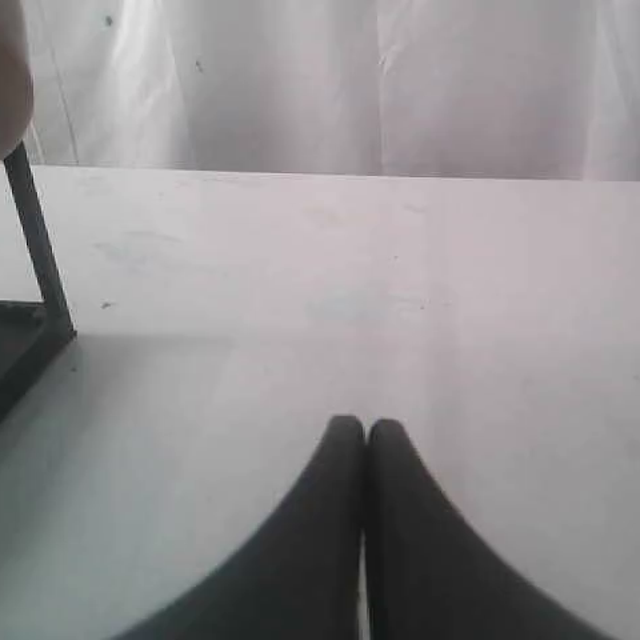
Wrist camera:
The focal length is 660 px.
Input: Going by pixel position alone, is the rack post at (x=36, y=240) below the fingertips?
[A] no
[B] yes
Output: [A] no
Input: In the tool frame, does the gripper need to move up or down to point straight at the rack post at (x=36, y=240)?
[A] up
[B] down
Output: [B] down
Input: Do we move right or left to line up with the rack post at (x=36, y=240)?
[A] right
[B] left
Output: [B] left
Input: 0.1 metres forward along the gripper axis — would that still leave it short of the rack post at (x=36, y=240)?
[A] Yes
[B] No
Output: [A] Yes
